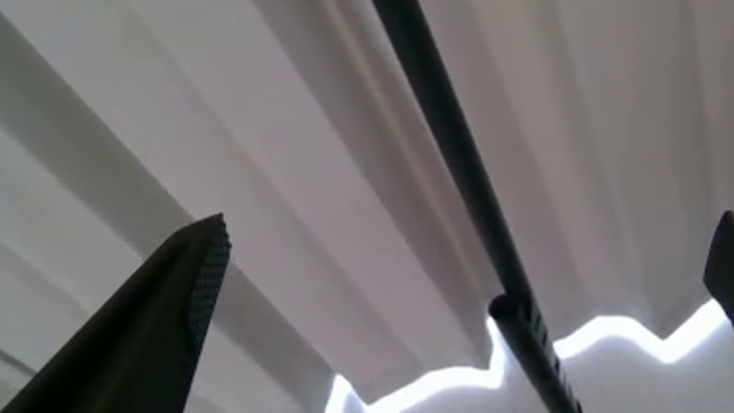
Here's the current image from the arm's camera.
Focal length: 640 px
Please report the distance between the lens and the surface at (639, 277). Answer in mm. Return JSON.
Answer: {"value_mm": 1117}
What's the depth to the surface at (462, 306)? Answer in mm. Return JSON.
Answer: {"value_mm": 1166}
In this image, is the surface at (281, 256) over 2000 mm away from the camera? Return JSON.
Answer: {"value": false}
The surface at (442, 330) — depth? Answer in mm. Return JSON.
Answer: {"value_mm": 1181}
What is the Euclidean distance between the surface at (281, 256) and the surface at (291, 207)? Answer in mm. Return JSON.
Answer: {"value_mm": 106}
